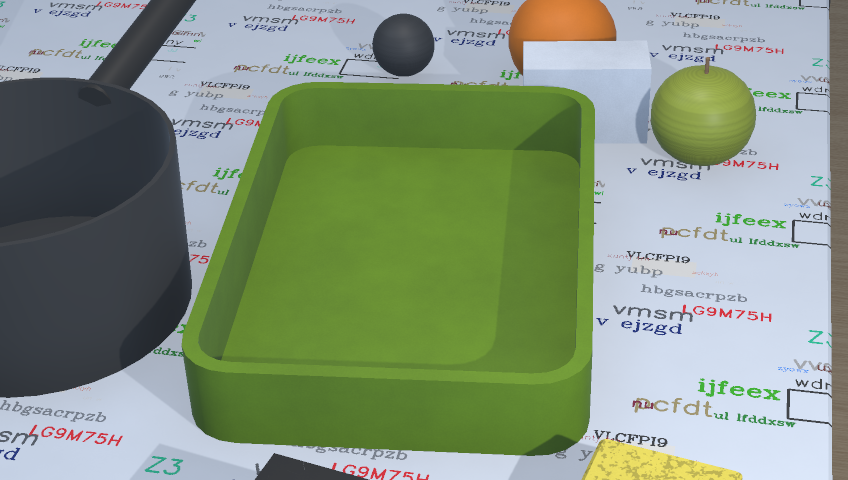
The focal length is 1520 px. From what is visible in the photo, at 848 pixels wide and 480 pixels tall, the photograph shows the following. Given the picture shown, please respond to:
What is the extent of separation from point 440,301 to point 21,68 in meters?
0.41

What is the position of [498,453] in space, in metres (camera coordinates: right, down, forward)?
(0.036, 0.103, 0.731)

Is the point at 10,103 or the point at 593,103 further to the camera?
the point at 593,103

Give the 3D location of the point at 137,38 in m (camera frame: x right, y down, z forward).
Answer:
(-0.167, -0.117, 0.884)

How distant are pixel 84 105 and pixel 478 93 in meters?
0.24

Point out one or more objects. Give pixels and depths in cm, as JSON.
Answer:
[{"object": "tray", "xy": [404, 273], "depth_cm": 85.2}, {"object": "block", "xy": [598, 80], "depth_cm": 94.1}]

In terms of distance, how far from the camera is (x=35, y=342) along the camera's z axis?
29.90 inches

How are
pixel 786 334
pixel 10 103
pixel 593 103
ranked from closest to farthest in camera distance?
pixel 786 334 < pixel 10 103 < pixel 593 103

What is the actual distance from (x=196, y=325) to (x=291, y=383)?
2.51 inches

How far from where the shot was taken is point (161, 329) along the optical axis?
80.8cm

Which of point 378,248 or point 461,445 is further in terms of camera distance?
point 378,248

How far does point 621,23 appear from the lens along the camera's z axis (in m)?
1.10

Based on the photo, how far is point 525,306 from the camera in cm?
82.3

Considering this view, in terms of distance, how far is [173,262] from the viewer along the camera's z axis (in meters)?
0.81

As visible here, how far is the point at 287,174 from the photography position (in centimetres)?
94.2

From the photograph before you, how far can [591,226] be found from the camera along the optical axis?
811 mm

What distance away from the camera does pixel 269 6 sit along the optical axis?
3.761 feet

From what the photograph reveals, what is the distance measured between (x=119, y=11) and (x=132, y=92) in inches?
12.74
